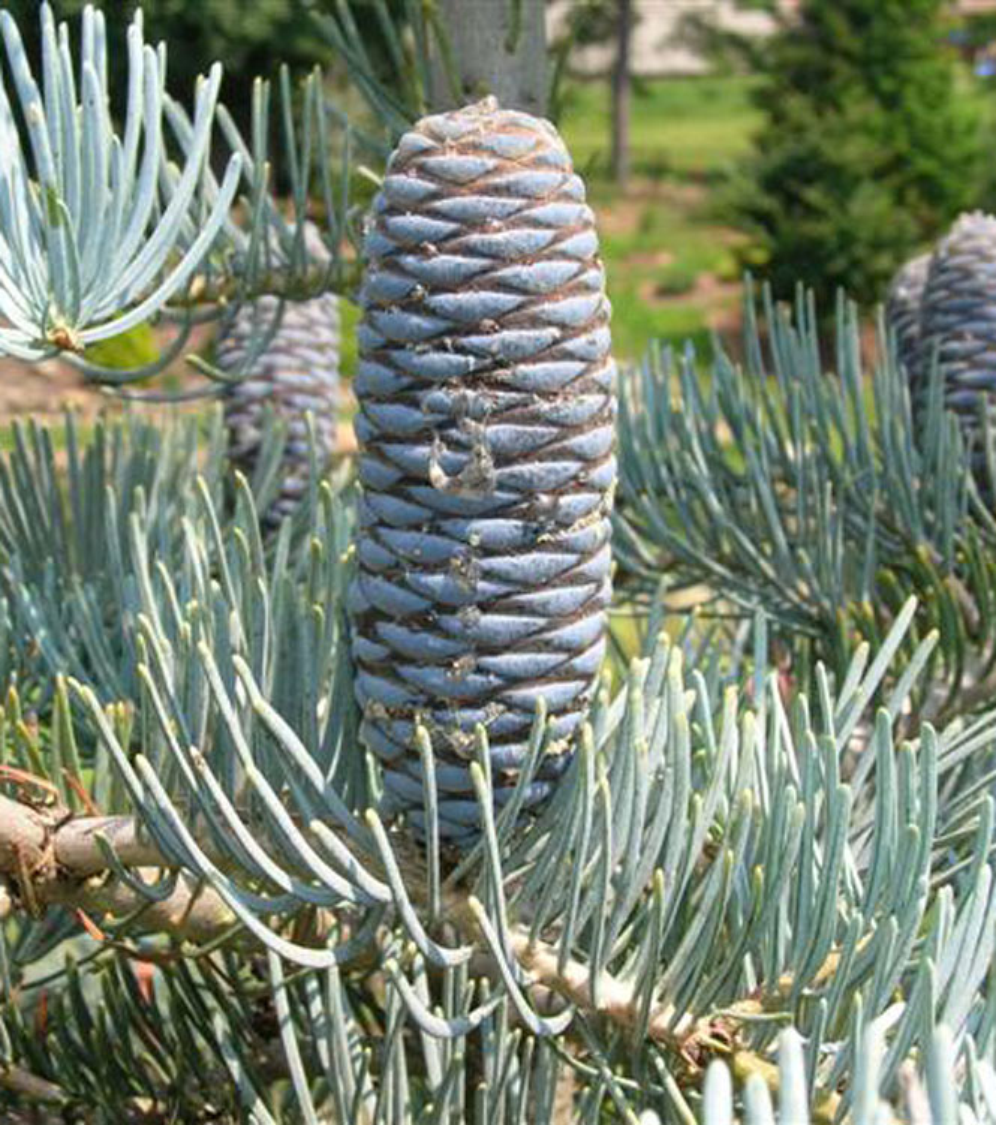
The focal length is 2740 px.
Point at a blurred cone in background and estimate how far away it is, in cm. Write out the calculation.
Pixel: (282, 382)
Endpoints: (273, 523), (309, 223)
Size in pixels = √((309 - 273)² + (523 - 223)²) = 302 px
Real size ≈ 9.5 cm
Distance from the camera = focal length × real size / size in pixels = 2740 × 9.5 / 302 = 86.2 cm
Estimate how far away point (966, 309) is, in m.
0.776
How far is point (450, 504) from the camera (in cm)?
57.6
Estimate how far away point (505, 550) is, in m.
0.579
